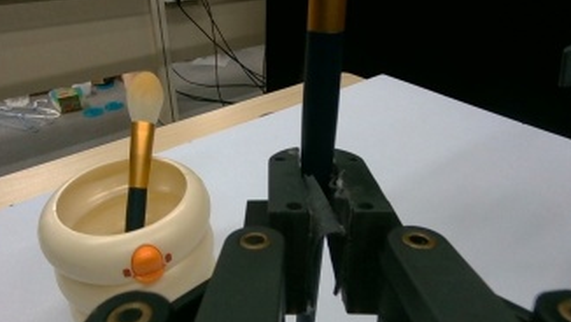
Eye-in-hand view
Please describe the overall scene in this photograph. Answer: A dark robotic gripper holds an upright brush-like object with a dark handle and a gold-coloured section above a white tabletop. To the left stands a rounded cream container with an orange, beak-like feature, holding a brush with pale bristles. Cables and assorted small items are visible in the background beyond the table.
Please verify whether the lens is less than 0.35 m from the pot @ <125, 240>. Answer: Yes.
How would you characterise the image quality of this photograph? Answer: The image is somewhat soft and grainy, although the main objects remain clearly discernible.
camera to pixel <146, 233> longer than camera to pixel <60, 144>? Answer: No.
In this picture, how far from the camera is pixel <170, 20>, in metres? Answer: 1.606 m.
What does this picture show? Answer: The picture shows a black gripper grasping a dark, gold-banded handle beside a cream-coloured container that holds a brush on a white table.
Estimate, in the real 3D scene, the distance from pixel <60, 144> to the pot @ <125, 240>. Give it in metres. Answer: 1.800 m.
